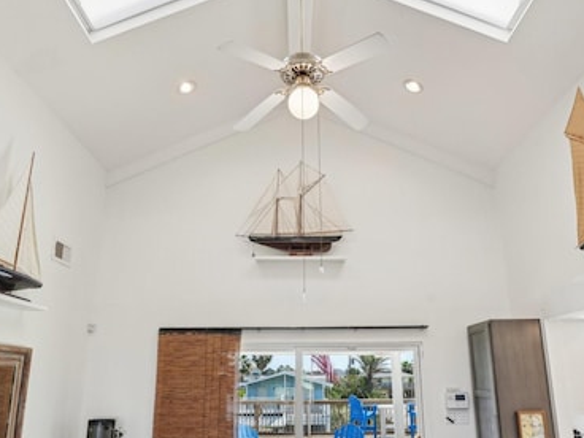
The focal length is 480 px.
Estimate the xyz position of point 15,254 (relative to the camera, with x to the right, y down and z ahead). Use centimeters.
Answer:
(-185, 24, 320)

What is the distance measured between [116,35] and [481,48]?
278 centimetres

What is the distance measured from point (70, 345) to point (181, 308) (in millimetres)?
1065

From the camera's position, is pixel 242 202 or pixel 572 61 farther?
pixel 242 202

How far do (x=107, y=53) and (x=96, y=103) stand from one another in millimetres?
629

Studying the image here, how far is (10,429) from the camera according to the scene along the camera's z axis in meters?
3.38

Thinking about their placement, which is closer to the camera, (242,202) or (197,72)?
(197,72)

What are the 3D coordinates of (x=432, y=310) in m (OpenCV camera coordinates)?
(1.45, 0.94, 4.86)

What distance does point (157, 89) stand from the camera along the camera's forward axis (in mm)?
4318

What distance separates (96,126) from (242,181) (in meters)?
1.58

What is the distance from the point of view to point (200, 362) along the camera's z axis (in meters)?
4.67

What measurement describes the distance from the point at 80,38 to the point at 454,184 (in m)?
3.89

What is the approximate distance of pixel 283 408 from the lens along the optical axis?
186 inches

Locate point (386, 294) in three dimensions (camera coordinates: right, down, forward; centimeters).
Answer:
(98, 79, 492)

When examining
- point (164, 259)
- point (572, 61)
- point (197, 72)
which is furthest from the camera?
point (164, 259)

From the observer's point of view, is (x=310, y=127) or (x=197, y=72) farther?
(x=310, y=127)

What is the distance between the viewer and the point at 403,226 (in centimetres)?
514

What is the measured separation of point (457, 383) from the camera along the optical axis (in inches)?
183

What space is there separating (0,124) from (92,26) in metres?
0.97

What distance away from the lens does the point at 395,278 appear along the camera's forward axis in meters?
4.96

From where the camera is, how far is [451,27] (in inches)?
143

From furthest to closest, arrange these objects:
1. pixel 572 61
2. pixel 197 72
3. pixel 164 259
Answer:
pixel 164 259 > pixel 197 72 > pixel 572 61

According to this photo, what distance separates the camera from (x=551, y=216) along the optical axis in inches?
160
